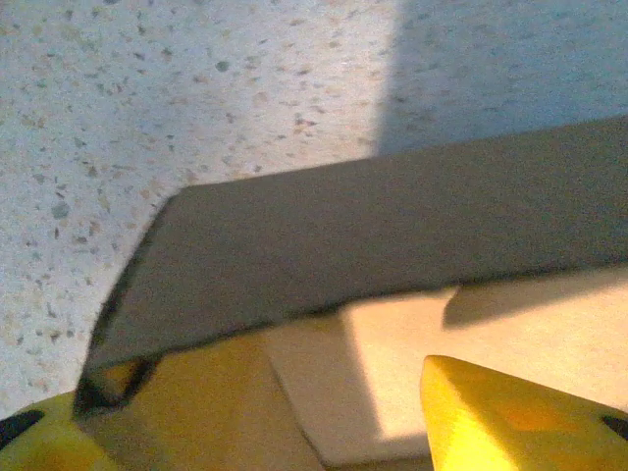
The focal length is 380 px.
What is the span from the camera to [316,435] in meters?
0.146

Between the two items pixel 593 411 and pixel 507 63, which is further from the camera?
pixel 507 63

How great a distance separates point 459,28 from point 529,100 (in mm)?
40

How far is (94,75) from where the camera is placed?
0.103 m

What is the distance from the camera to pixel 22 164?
0.103 m

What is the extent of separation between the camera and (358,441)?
5.99 inches

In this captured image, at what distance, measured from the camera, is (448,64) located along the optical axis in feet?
0.429

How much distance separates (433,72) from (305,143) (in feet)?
0.168

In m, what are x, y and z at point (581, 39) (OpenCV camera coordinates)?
(0.101, -0.074, 0.143)

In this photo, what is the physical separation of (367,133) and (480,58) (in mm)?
50

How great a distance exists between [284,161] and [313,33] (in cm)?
4.0

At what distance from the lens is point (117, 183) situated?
11.1 centimetres

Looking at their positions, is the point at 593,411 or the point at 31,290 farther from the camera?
the point at 31,290

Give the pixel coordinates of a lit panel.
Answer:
(461, 343)

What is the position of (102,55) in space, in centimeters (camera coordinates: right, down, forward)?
(-5.7, -4.9, 10.2)

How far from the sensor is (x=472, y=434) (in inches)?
2.51

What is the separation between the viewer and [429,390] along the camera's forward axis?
87 millimetres

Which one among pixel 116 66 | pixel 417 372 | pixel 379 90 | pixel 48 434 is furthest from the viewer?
pixel 417 372
